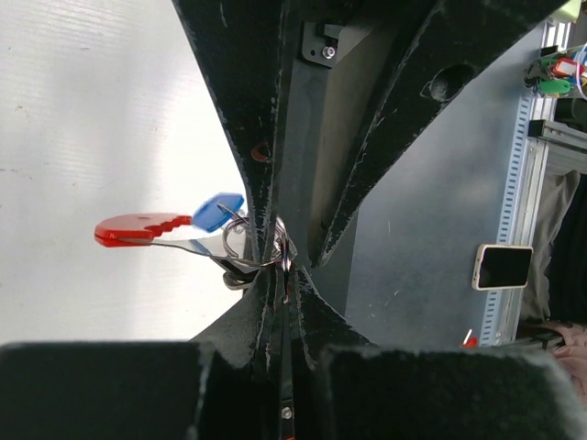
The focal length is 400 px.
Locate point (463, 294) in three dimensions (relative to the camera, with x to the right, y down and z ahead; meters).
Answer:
(0.289, 0.127, 0.676)

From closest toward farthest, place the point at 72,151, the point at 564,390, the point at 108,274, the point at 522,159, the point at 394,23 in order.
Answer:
1. the point at 564,390
2. the point at 394,23
3. the point at 72,151
4. the point at 108,274
5. the point at 522,159

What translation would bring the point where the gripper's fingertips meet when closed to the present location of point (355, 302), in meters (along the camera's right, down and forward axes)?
(0.087, 0.094, 0.396)

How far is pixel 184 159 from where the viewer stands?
1.294ft

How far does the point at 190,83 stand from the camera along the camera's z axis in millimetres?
387

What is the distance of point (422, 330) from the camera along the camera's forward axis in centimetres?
63.2

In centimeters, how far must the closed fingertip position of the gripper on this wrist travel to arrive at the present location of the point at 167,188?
27.4

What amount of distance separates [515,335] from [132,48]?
2.697 ft

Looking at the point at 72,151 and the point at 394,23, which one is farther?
the point at 72,151

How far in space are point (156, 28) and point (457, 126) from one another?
0.447 meters

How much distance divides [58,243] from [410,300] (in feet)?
1.557

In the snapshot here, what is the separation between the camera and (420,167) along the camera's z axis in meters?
0.576

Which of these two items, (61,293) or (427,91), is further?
(61,293)

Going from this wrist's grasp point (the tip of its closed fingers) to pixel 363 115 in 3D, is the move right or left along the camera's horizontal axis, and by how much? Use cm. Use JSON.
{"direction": "right", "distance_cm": 1.8}

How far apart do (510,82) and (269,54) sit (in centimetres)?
71.9

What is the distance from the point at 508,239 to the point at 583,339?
37.5 centimetres

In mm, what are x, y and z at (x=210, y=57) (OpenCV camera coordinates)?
(-16, -30, 74)

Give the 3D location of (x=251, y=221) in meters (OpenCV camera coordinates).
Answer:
(-0.012, 0.000, 0.117)

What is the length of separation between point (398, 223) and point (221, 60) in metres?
0.521

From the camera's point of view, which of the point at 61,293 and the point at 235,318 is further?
the point at 61,293

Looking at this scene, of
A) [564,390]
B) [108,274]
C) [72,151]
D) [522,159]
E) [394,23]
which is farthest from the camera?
[522,159]

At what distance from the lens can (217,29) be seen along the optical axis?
70mm

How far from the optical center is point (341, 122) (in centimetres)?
10.0

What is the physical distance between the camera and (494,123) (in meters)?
0.653

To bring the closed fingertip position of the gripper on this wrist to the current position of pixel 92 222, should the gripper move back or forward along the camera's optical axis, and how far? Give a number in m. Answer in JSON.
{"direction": "forward", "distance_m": 0.209}

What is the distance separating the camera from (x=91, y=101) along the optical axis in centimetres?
34.4

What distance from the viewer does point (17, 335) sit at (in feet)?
1.116
